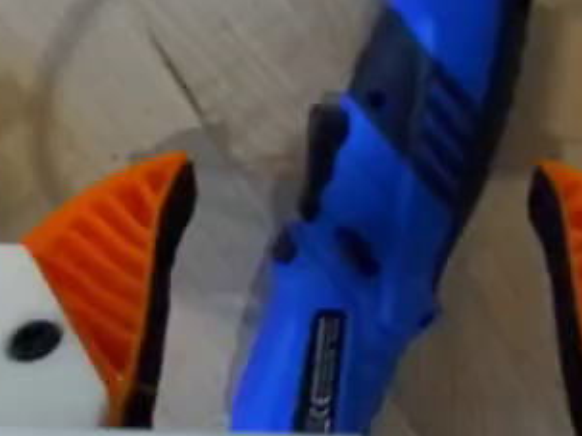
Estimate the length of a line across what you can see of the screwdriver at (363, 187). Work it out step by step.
Real size ≈ 4.8 cm
Opposite edges: (307, 169), (466, 222)
Apparent size = √((466 - 307)² + (222 - 169)²) = 168 px
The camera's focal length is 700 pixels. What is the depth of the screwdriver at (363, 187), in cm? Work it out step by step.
Distance from the camera = focal length × real size / apparent size = 700 × 4.8 / 168 = 20.0 cm
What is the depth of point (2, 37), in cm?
21.6
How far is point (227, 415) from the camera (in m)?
0.27
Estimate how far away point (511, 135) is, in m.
0.23
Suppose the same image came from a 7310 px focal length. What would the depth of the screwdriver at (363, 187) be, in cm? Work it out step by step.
Distance from the camera = focal length × real size / apparent size = 7310 × 4.8 / 168 = 208.9 cm
